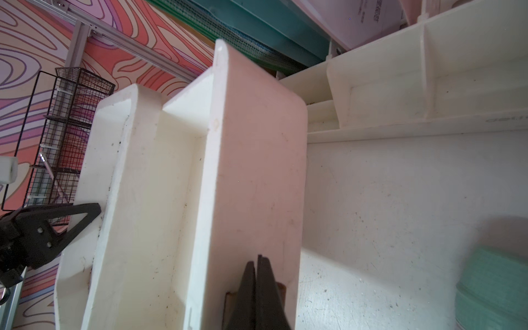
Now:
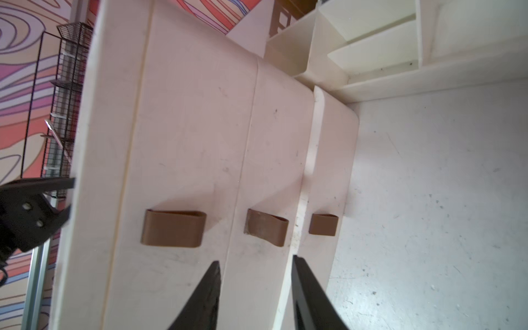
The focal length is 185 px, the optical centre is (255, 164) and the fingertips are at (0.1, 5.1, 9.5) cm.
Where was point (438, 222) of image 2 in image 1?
[361, 231]
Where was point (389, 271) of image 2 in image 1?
[334, 272]
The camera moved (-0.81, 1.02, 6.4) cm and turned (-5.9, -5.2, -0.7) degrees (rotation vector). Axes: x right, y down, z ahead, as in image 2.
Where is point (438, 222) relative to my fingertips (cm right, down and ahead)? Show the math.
Same point in image 1: (361, 231)
Lens distortion: small
Corrected for the turn = (361, 231) rotated by (5.9, 5.2, 0.7) degrees = (380, 215)
Parallax in x = 380 - 438 = -58 px
Pixels from centre = 380 - 255 = 125 px
Depth = (focal length * move right - pixels from centre * move ahead) / parallax = (185 * (-0.81) - 125 * 6.4) / (-58) = (-149.85 - 800) / (-58) = -949.85 / (-58) = 16.4 cm
Right of the camera: about 16.3 cm
Down from the camera: about 4.7 cm
Offset = (right, down, depth) - fingertips = (16.3, 4.7, 16.4) - (0.1, 5.1, 9.5) = (16.2, -0.4, 6.9) cm
Between the fingers? no
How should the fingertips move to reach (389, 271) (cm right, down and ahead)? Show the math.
Same point in image 1: (334, 272)
Lens distortion: small
Corrected for the turn = (334, 272) rotated by (5.9, 5.2, 0.7) degrees = (349, 253)
Parallax in x = 349 - 389 = -40 px
Pixels from centre = 349 - 255 = 94 px
Depth = (focal length * move right - pixels from centre * move ahead) / parallax = (185 * (-0.81) - 94 * 6.4) / (-40) = (-149.85 - 601.6) / (-40) = -751.45 / (-40) = 18.8 cm
Right of the camera: about 13.7 cm
Down from the camera: about 10.2 cm
Offset = (right, down, depth) - fingertips = (13.7, 10.2, 18.8) - (0.1, 5.1, 9.5) = (13.6, 5.1, 9.3) cm
Between the fingers? no
